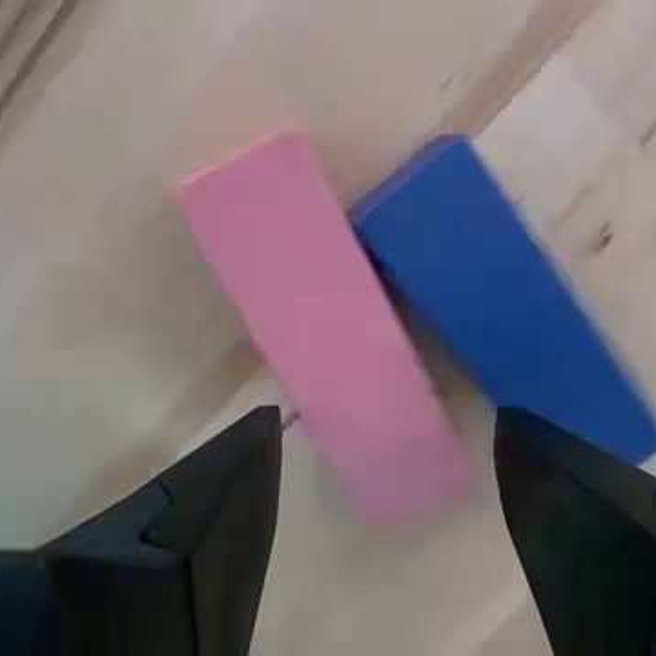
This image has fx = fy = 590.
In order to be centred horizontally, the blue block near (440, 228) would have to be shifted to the left.
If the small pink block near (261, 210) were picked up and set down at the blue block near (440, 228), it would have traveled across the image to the right.
